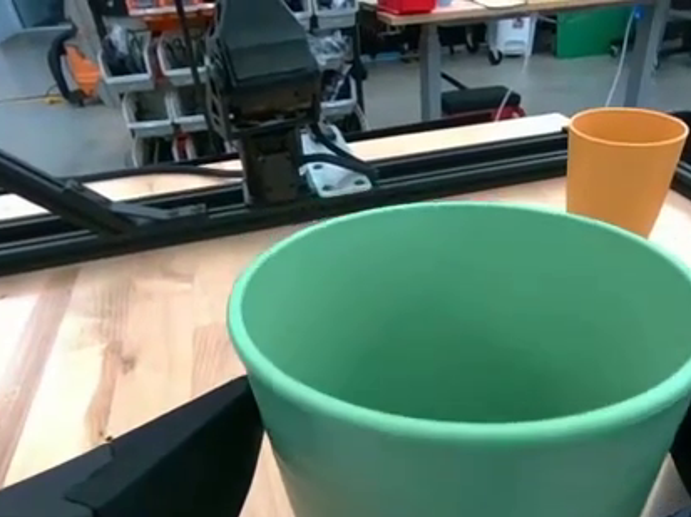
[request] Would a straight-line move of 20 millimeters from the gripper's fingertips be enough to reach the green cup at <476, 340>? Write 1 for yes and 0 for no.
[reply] 0
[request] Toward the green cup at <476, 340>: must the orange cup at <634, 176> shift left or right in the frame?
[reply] left
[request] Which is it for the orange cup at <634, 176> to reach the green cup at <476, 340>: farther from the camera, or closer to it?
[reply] closer
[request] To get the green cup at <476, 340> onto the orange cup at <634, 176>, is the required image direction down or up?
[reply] up
